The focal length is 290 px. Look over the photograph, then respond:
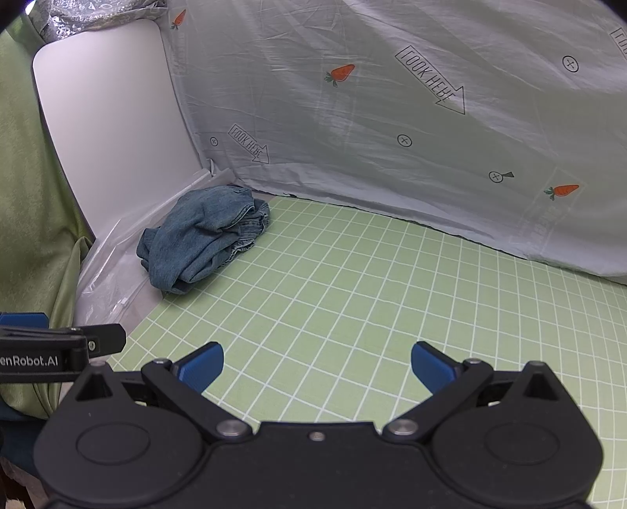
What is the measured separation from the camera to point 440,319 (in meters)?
0.384

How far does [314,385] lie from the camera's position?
32.8cm

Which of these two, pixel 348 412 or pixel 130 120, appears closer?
pixel 348 412

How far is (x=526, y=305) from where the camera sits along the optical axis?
1.251 ft

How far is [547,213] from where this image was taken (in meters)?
0.429

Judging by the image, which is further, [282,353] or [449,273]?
[449,273]

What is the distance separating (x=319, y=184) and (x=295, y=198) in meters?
0.067

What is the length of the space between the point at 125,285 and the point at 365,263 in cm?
45.5

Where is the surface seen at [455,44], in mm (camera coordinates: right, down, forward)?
(210, -353, 314)

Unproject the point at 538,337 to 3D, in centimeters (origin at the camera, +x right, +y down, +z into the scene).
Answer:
(32.2, 9.9, 33.5)

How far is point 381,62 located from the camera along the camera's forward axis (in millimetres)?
399

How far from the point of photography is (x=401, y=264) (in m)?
0.477

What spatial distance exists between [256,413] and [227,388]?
5.2 centimetres

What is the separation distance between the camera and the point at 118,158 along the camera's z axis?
0.527 metres

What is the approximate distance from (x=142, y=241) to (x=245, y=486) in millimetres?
576

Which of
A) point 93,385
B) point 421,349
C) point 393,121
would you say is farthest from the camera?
point 393,121

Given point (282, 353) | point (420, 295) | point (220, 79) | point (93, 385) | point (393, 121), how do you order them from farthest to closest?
1. point (220, 79)
2. point (393, 121)
3. point (420, 295)
4. point (282, 353)
5. point (93, 385)

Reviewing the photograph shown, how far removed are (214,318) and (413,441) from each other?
40.6cm

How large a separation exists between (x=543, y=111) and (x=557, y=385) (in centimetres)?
47.5

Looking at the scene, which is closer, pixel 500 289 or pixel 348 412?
pixel 348 412

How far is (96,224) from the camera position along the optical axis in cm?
50.9

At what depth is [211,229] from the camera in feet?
1.571

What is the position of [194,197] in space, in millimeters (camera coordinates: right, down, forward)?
(-256, -149, 546)
